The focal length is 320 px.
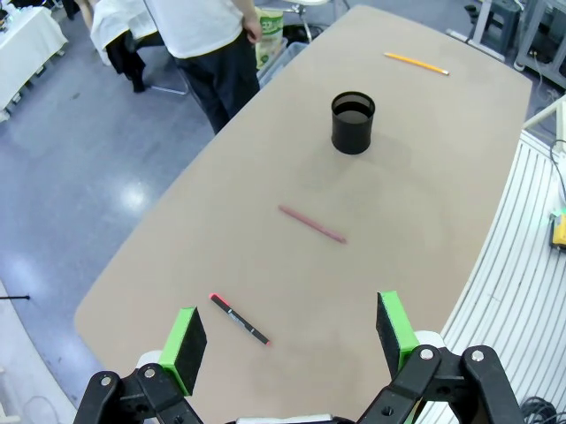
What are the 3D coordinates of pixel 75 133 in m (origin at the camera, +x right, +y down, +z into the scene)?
(-1.718, -0.685, 2.168)

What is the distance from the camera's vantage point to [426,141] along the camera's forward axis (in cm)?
63.2

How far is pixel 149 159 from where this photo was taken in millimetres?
1919

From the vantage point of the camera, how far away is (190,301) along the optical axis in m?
0.561

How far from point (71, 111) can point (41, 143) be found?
15.80 inches

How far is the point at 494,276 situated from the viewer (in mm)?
628

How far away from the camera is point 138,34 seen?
5.901ft

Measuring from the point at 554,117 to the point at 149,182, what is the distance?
9.327 feet

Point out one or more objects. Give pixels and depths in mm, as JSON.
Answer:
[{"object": "grey floor", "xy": [133, 197], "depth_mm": 1825}]

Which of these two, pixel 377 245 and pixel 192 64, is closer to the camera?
pixel 377 245

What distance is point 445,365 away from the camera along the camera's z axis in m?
0.092

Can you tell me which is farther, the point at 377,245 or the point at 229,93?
the point at 229,93

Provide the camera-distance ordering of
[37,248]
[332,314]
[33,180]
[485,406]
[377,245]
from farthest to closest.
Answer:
1. [33,180]
2. [37,248]
3. [377,245]
4. [332,314]
5. [485,406]

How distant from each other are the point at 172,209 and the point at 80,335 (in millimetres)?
346

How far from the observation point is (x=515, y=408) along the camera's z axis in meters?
0.061

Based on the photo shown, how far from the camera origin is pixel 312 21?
2.306 metres

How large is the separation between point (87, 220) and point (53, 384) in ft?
3.600

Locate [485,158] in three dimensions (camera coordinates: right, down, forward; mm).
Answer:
(436, -129, 599)
